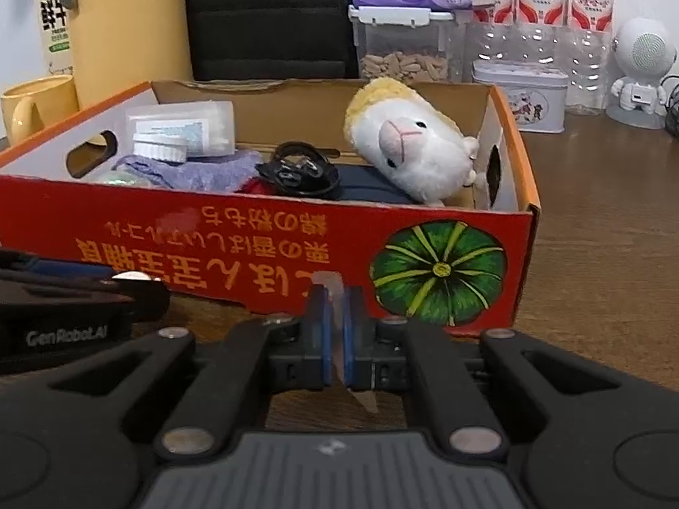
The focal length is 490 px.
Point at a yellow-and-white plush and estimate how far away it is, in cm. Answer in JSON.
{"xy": [415, 144], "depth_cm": 26.7}
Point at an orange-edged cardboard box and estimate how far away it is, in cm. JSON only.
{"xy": [451, 266], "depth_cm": 20.3}
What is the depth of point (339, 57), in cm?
54.1
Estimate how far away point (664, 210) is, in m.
0.323
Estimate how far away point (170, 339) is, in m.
0.084
